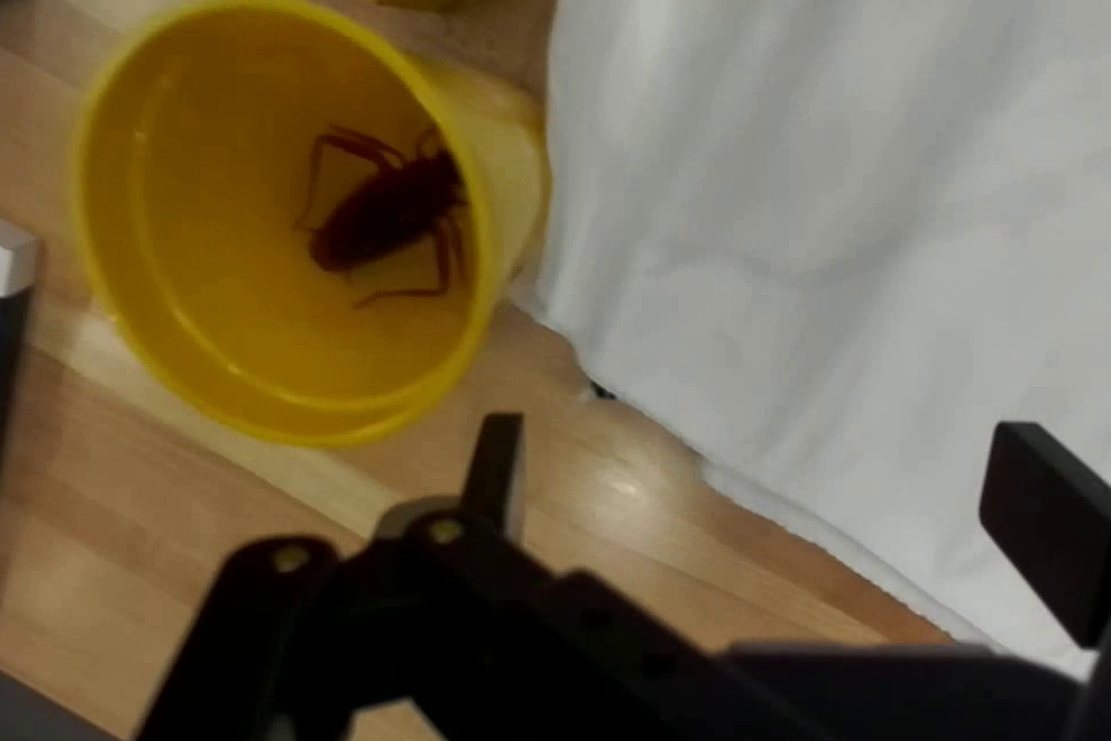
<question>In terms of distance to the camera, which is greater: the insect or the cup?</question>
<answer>Farther: the insect</answer>
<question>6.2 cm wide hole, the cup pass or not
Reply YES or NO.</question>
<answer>NO</answer>
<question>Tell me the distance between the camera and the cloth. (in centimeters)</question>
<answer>It's roughly 25.8 cm from the lens.</answer>
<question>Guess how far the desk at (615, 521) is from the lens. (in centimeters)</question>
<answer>Its depth is about 31.6 cm.</answer>
